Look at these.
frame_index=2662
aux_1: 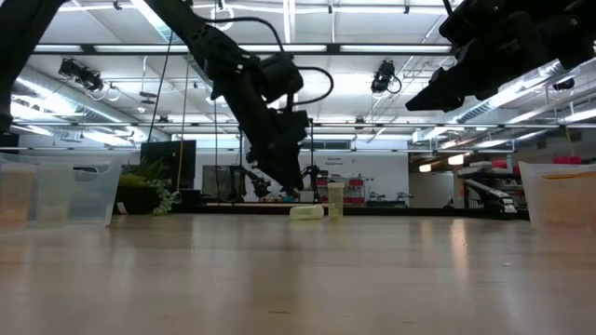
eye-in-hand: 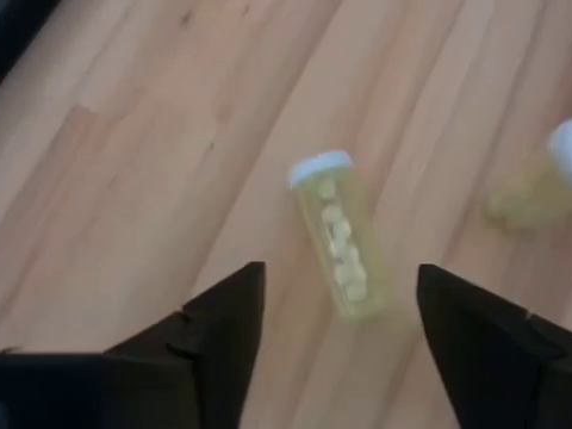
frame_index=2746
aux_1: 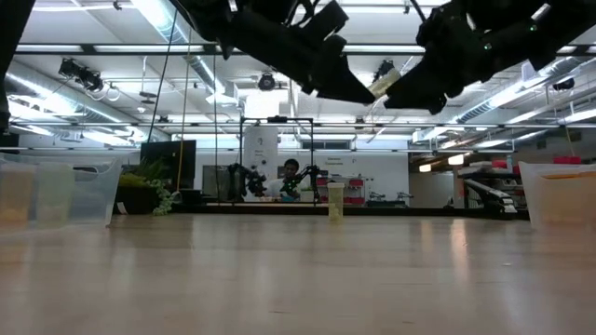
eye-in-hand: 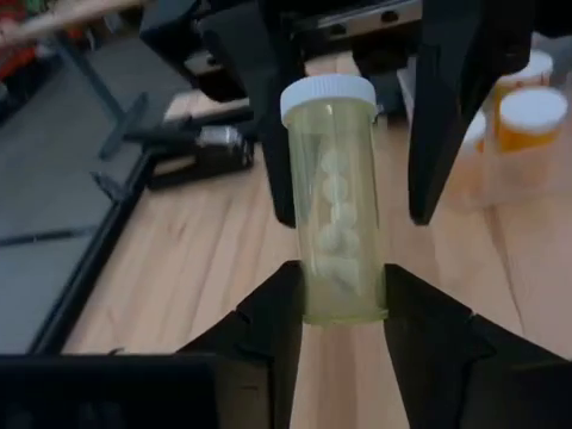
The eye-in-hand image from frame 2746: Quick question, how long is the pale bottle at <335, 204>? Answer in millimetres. My estimate is 64 mm.
